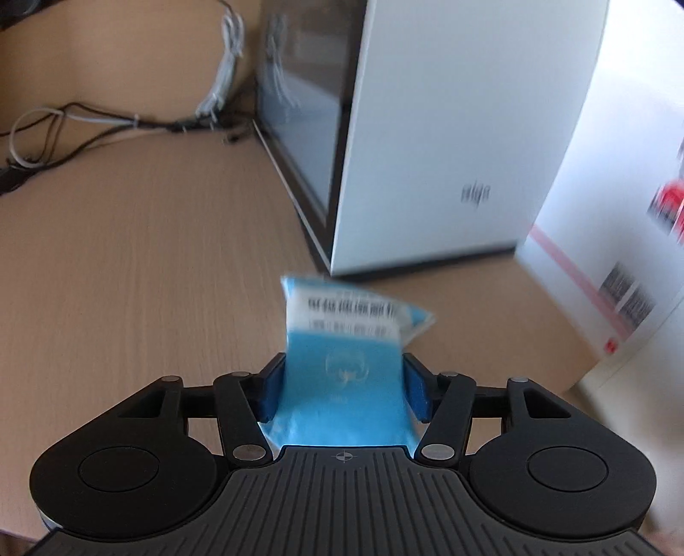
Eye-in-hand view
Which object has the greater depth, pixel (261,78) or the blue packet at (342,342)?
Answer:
pixel (261,78)
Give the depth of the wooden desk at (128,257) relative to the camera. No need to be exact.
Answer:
~23 cm
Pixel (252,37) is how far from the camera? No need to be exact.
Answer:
~36 cm
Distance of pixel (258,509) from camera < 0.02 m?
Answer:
no
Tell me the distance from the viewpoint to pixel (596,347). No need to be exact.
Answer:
~22 cm
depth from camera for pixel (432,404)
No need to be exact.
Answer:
~9 cm
